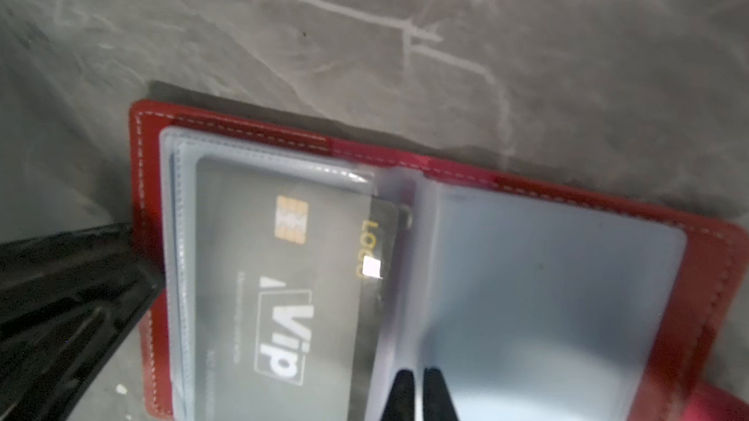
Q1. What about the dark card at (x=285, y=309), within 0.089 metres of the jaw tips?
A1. yes

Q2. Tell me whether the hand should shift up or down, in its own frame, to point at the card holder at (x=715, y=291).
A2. Shift up.

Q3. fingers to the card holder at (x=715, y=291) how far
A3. 7.8 centimetres from the fingertips.

